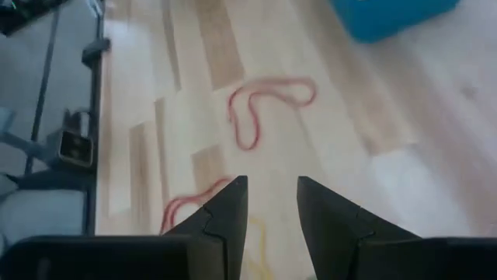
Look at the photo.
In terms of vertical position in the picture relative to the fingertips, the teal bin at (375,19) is further up.
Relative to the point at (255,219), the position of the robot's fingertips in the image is higher.
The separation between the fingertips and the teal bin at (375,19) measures 0.224 m.
